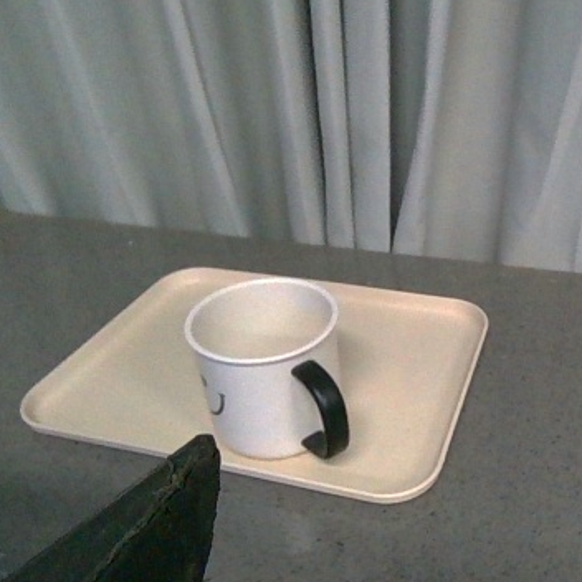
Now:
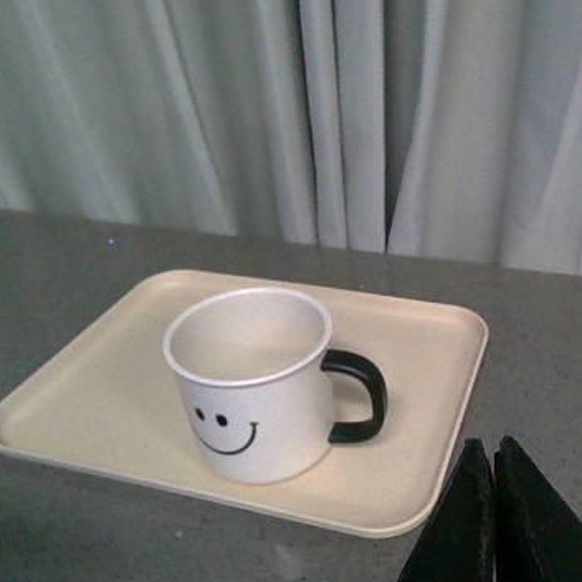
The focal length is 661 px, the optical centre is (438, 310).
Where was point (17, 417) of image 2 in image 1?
[50, 398]
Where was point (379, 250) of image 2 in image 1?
[384, 250]
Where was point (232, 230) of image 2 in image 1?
[245, 232]
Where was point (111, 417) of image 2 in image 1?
[137, 400]
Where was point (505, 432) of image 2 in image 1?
[503, 412]
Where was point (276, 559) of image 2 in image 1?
[294, 523]
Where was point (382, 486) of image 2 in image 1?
[390, 460]
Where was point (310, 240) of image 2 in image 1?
[318, 241]
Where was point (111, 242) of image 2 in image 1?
[131, 243]
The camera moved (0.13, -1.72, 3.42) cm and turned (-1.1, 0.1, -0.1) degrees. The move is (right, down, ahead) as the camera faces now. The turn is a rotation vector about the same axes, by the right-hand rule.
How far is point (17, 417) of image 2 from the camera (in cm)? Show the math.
Same point in image 1: (50, 398)
Lens distortion: too large to triangulate
Estimated depth ~ 44.6 cm
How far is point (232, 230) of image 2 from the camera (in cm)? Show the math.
Same point in image 1: (245, 232)
Lens distortion: small
Corrected for the turn = (245, 232) rotated by (1.1, -0.1, 0.1) degrees = (243, 219)
Parallax in x = 243 - 232 = 11 px
Pixels from centre = 243 - 438 = -195 px
Depth = (focal length * move right - pixels from centre * move ahead) / parallax = (661 * 0.13 - (-195) * 3.42) / 11 = (85.93 - (-666.9)) / 11 = 752.83 / 11 = 68.4 cm
